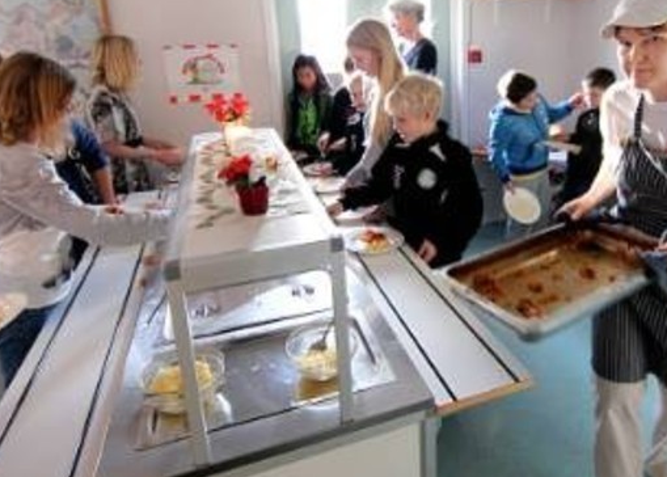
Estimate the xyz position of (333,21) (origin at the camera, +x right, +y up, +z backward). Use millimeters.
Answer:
(4, 1529, -3834)

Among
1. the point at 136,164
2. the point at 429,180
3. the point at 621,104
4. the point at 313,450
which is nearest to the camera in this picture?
the point at 313,450

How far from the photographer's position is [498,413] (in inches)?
87.1

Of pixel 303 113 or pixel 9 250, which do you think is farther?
pixel 303 113

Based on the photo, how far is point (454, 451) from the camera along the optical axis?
2.04 meters

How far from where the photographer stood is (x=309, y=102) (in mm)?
3621

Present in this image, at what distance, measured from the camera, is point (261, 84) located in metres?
3.64

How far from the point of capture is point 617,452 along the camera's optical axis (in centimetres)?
142

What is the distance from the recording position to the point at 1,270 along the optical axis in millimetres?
1576

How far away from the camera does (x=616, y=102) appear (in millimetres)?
1447

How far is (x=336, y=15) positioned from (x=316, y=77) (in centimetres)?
57

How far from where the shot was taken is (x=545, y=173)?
11.0ft

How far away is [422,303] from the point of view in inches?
59.9

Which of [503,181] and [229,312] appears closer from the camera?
[229,312]

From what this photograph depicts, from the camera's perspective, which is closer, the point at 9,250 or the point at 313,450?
the point at 313,450

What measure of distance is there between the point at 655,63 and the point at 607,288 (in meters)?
0.54

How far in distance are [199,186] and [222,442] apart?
0.57 meters

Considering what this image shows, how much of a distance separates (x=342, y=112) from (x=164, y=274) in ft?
9.20

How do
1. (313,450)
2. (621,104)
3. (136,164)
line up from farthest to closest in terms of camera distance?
1. (136,164)
2. (621,104)
3. (313,450)

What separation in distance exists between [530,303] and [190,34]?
2.92 metres

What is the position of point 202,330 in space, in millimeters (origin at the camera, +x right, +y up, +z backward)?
(-323, -228, -1391)

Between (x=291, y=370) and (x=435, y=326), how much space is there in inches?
15.8

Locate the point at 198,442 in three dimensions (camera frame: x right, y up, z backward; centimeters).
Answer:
(-22, -34, -93)
